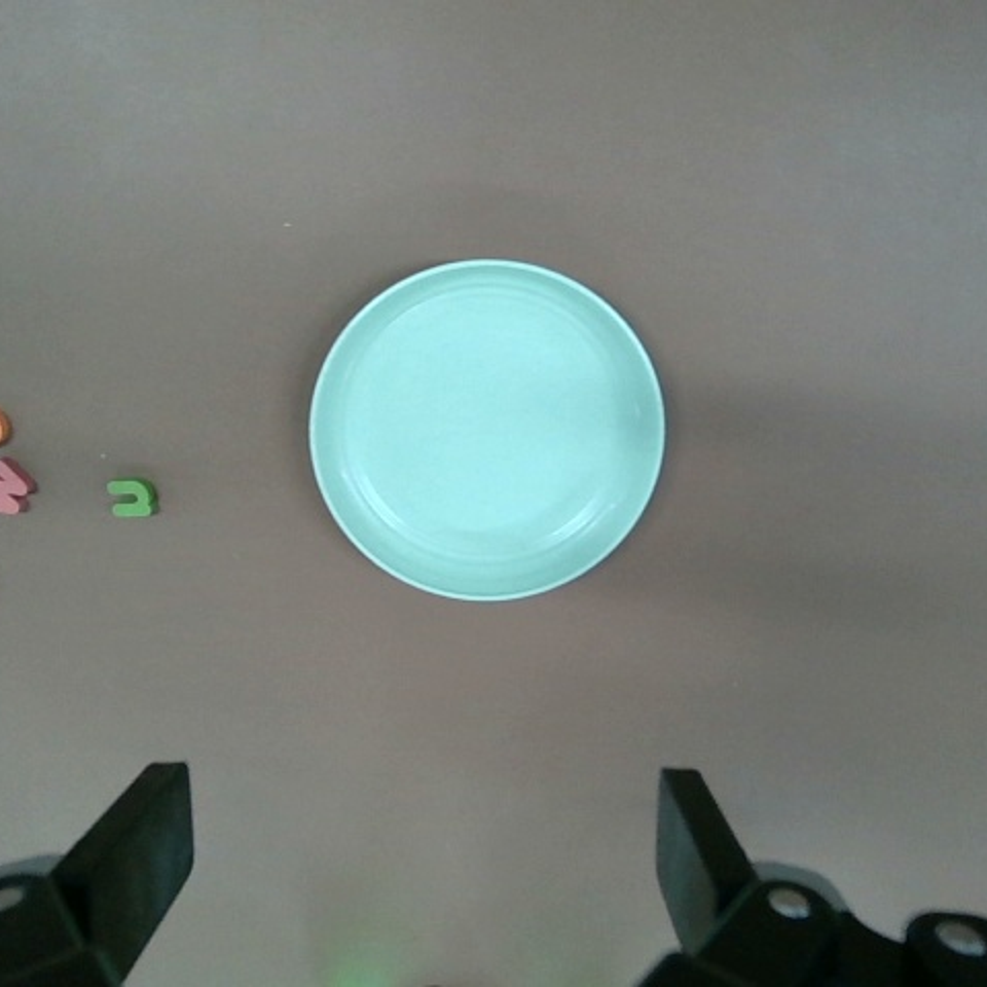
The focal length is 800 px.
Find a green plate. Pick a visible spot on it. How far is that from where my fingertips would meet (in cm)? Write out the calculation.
Where the fingertips would meet: pixel (431, 786), depth ≈ 16.4 cm
Green plate: pixel (484, 428), depth ≈ 46.5 cm
Forward = object depth - fingertip depth = 46.5 - 16.4 = 30.1 cm
Right of the fingertips ≈ 1.1 cm
Down from the fingertips ≈ -9.9 cm
Distance = √(forward² + right² + down²) = √(30.1² + 1.1² + (-9.9)²) = 31.7 cm
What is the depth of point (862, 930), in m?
0.107
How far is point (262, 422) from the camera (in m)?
0.470
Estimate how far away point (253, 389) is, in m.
0.464
